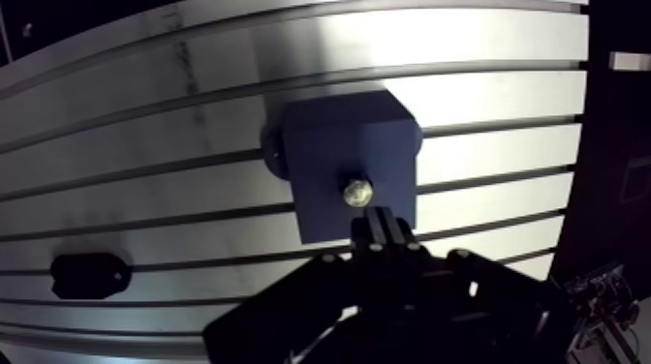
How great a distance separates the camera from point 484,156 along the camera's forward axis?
0.286 metres

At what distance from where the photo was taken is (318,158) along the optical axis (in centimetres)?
20.8

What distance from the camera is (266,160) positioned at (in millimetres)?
273

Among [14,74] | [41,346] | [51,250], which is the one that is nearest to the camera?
[14,74]

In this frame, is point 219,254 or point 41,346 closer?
point 219,254

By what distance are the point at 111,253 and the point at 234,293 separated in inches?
5.12

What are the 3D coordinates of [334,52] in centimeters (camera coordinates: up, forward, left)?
(9.2, 24.6, -1.6)

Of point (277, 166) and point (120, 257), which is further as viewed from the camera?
point (120, 257)

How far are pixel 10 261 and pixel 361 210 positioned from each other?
0.415 metres

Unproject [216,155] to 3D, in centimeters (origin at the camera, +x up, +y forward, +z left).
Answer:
(2.4, 28.8, 7.5)

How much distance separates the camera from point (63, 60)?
23.5 cm

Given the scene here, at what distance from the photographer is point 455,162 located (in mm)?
288

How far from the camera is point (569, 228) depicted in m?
1.553

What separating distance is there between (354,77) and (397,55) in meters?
0.036

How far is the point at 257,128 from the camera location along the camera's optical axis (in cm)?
27.1

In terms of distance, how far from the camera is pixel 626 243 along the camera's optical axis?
5.350 ft

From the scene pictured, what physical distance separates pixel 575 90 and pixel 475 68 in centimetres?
10.5

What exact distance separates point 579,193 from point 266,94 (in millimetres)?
1797

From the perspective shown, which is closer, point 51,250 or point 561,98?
point 561,98

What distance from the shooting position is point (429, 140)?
279 mm

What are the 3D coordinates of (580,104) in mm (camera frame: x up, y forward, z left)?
(73, 263, -241)

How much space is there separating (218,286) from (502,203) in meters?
0.279

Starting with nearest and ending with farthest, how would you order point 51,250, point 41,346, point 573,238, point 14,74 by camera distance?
1. point 14,74
2. point 51,250
3. point 41,346
4. point 573,238
